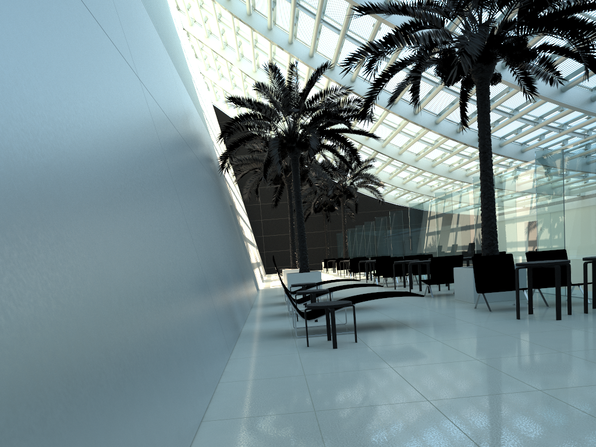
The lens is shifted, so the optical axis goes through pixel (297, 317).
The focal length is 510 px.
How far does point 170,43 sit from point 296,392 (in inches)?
464

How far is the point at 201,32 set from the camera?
84.2 feet

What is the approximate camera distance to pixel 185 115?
10478mm

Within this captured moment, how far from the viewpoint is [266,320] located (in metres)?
9.24

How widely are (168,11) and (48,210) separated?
17439 millimetres

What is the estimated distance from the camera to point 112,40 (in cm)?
475

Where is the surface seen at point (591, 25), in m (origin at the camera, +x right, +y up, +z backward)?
(5.26, 5.24, -9.08)

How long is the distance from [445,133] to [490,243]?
13.0 meters

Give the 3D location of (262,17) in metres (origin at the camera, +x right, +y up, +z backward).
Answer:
(-1.39, 11.91, -20.10)

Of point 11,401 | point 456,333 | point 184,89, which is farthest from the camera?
point 184,89

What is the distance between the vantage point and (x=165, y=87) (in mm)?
8206

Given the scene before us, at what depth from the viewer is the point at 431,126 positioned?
20804 millimetres

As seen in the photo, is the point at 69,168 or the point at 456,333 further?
the point at 456,333

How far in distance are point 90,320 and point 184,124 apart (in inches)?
323

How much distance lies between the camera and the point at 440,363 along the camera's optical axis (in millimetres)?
4776

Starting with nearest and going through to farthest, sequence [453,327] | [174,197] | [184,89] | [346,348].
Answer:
[174,197] < [346,348] < [453,327] < [184,89]

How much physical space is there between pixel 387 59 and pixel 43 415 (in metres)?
18.9

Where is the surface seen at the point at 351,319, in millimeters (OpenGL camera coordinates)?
(895, -22, -8523)

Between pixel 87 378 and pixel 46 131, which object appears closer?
pixel 87 378

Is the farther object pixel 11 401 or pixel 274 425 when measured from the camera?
pixel 274 425

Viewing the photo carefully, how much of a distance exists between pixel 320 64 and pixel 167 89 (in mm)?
13829

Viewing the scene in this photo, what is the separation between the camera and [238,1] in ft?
65.3

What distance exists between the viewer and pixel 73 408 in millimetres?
1766
